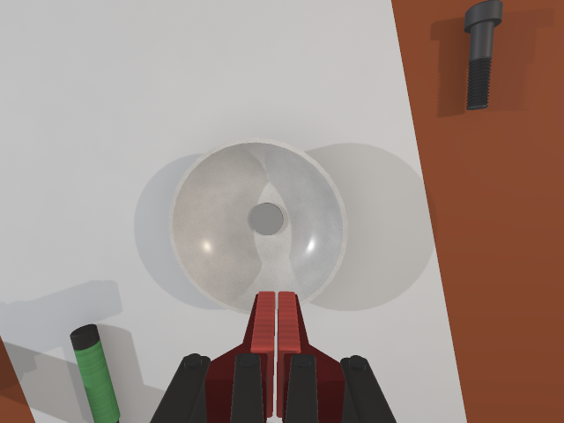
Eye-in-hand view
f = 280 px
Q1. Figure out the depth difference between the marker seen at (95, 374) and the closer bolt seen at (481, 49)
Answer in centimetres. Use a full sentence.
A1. From the camera, the marker seen at (95, 374) is more distant than the bolt seen at (481, 49) by 6.8 centimeters.

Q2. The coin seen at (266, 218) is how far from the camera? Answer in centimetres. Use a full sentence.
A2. The depth of the coin seen at (266, 218) is 20.9 centimeters.

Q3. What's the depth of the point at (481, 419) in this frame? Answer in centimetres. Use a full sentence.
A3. Seen from the camera, the point at (481, 419) lies at a depth of 22.1 centimeters.

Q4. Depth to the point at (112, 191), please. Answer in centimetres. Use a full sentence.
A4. Along the camera's viewing axis, the point at (112, 191) is 22.6 centimeters out.

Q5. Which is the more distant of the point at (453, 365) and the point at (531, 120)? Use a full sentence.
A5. In this photo, of the point at (453, 365) and the point at (531, 120), the more distant one is the point at (453, 365).

